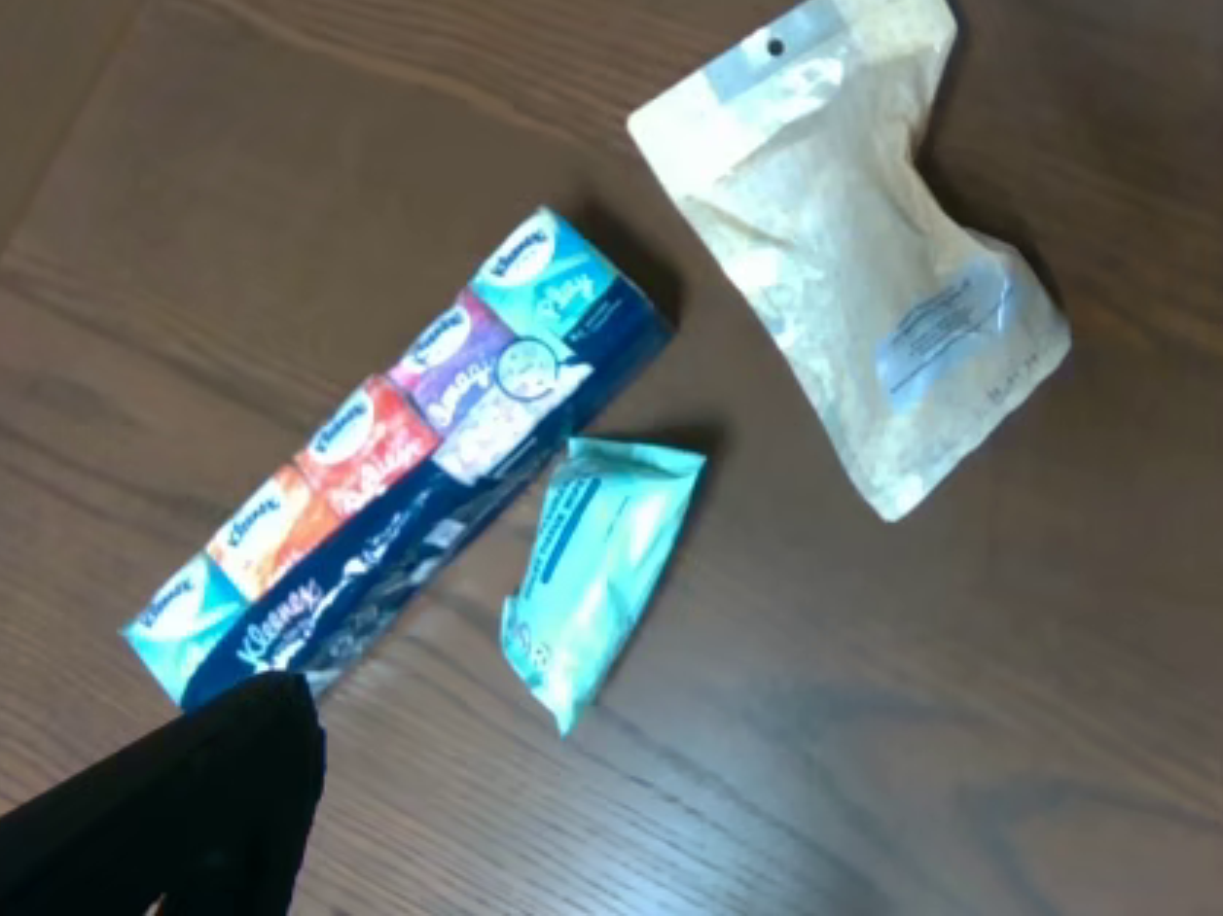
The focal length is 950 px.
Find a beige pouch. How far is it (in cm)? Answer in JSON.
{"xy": [906, 307], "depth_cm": 39.9}
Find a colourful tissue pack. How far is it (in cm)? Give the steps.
Position in the image: (439, 439)
Edge pixels: (179, 704), (608, 266)
Size in the image = sqrt((608 - 179)^2 + (704 - 266)^2) = 613 px
Actual size ≈ 26.2 cm
Depth = focal length * actual size / size in the image = 950 * 26.2 / 613 = 40.6 cm
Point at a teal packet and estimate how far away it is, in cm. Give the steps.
Position in the image: (620, 491)
Edge pixels: (543, 702), (636, 444)
Size in the image = sqrt((636 - 543)^2 + (702 - 444)^2) = 274 px
Actual size ≈ 11.5 cm
Depth = focal length * actual size / size in the image = 950 * 11.5 / 274 = 39.9 cm
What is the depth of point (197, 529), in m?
0.477
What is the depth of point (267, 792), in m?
0.087
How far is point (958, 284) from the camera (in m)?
0.386
